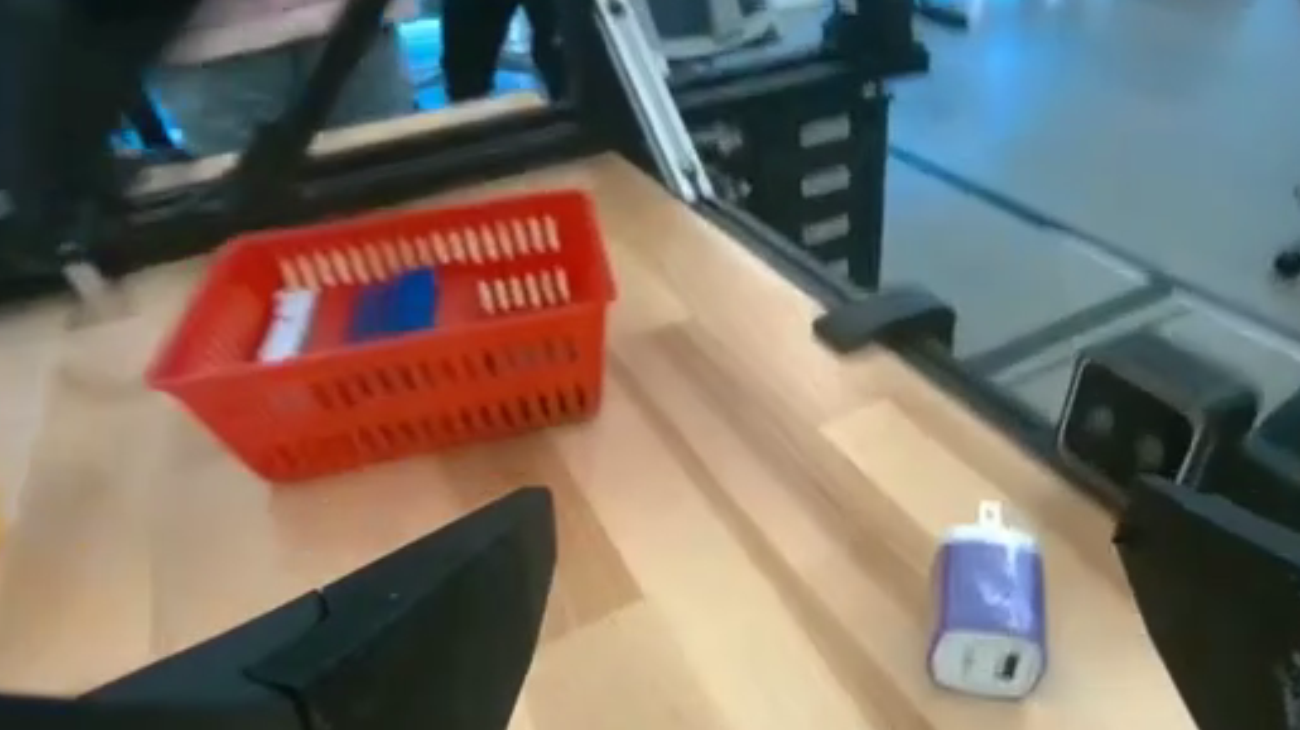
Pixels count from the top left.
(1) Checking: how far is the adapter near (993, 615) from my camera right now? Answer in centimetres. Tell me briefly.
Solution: The estimated depth of the adapter near (993, 615) from the camera is 20.4 centimetres.
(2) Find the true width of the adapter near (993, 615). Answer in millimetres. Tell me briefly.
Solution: To grasp the adapter near (993, 615), the gripper must open about 27 millimetres.
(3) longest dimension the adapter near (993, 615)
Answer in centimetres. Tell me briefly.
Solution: The longest visible dimension of the adapter near (993, 615) is 5.5 centimetres.
